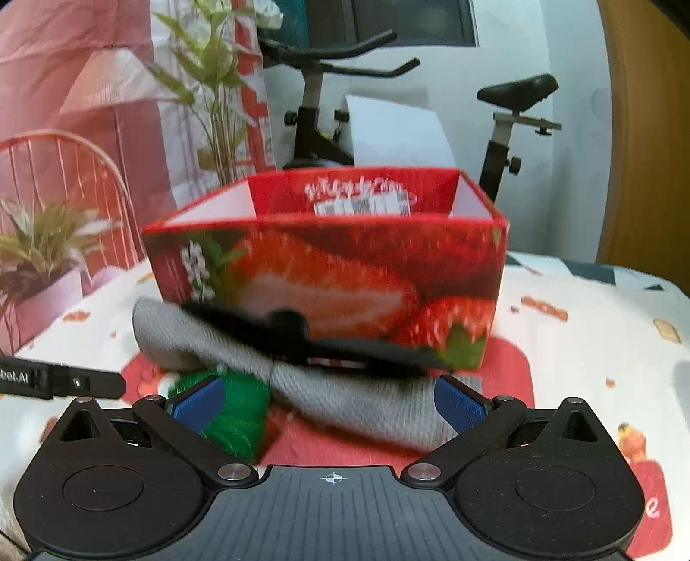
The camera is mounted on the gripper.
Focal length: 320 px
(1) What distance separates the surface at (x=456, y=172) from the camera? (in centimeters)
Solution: 36.3 centimeters
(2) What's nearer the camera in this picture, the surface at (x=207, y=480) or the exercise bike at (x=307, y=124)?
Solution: the surface at (x=207, y=480)
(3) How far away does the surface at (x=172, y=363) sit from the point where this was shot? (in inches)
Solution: 10.0 inches
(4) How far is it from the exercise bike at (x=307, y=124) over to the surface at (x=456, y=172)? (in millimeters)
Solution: 706 millimeters
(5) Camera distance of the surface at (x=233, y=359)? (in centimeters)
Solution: 21.6 centimeters
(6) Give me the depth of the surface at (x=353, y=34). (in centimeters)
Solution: 100.2 centimeters
